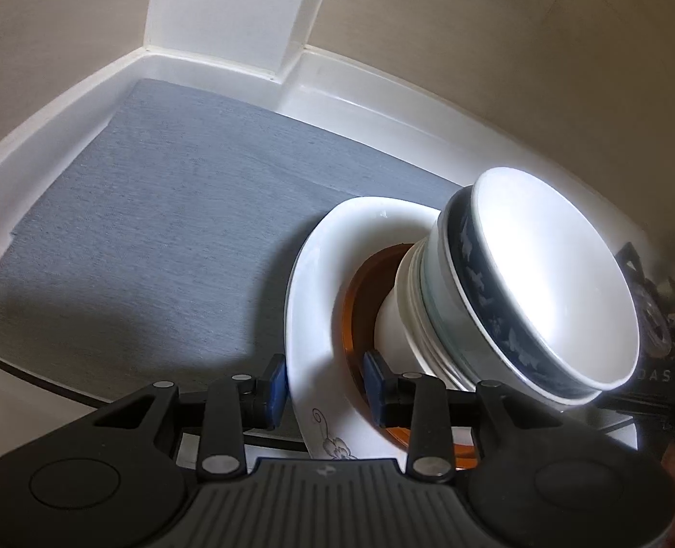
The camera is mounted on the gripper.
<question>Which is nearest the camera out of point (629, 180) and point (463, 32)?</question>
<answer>Point (463, 32)</answer>
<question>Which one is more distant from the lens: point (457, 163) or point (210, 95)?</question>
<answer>Point (457, 163)</answer>
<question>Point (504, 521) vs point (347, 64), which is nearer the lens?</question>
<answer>Point (504, 521)</answer>
